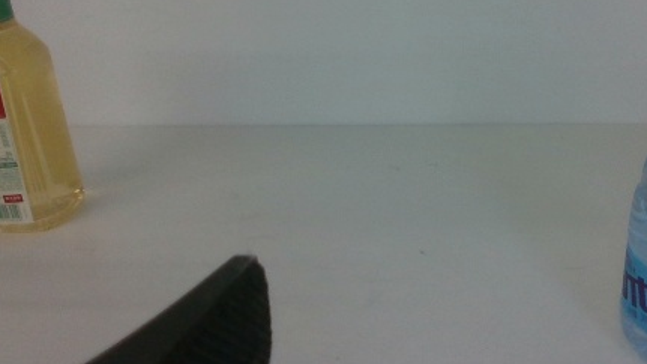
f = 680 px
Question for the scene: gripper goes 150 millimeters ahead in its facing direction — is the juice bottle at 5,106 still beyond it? yes
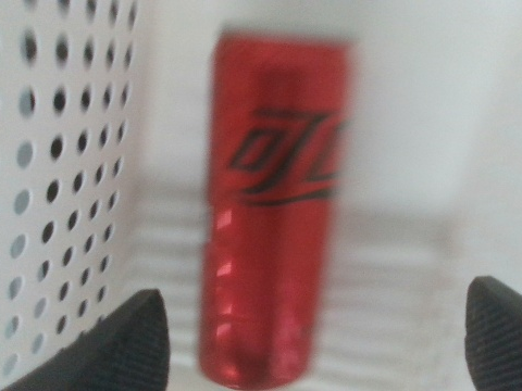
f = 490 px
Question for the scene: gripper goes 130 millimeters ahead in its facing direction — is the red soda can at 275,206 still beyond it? no
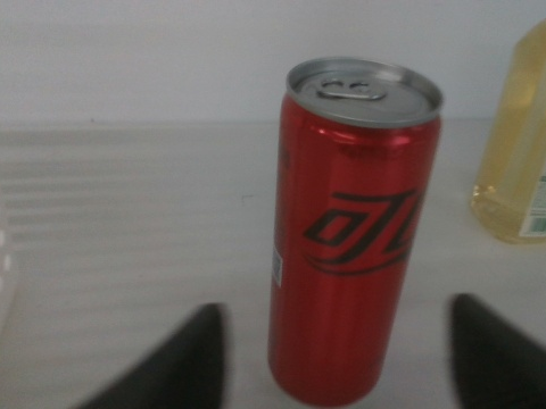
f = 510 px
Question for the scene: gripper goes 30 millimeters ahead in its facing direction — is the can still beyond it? yes
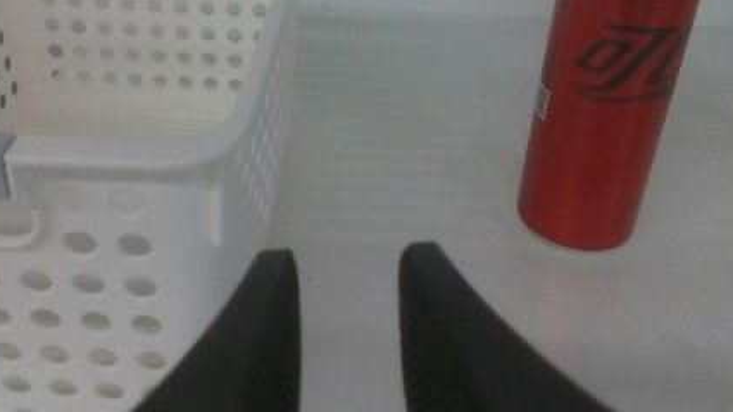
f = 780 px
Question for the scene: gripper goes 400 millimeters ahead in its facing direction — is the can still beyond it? no
